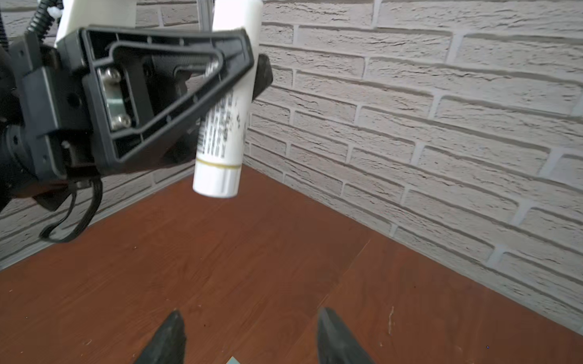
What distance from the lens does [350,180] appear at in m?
0.695

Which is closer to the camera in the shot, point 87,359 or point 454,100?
point 87,359

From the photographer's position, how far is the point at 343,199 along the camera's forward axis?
0.729m

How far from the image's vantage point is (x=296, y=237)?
626 millimetres

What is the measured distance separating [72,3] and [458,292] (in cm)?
65.8

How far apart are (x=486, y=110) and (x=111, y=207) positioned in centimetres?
87.1

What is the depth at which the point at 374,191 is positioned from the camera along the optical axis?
66.8 centimetres

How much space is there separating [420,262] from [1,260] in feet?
3.005

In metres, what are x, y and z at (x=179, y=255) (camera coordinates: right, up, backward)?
(-0.241, -0.147, -0.549)

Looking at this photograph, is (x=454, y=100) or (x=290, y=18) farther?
(x=290, y=18)

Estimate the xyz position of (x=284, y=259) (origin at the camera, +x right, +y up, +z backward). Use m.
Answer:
(-0.020, -0.152, -0.572)

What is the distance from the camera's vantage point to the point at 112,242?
1.828 ft

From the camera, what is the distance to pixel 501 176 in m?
0.522

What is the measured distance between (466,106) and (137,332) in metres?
0.658

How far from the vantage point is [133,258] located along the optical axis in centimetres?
53.0

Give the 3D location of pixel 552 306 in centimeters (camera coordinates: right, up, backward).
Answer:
(44.3, -20.0, -55.5)

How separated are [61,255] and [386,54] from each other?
2.526ft

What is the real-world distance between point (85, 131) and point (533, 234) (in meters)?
0.657

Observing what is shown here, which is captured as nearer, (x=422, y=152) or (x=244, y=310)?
(x=244, y=310)

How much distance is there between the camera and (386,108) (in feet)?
1.899

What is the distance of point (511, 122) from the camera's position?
1.587 ft
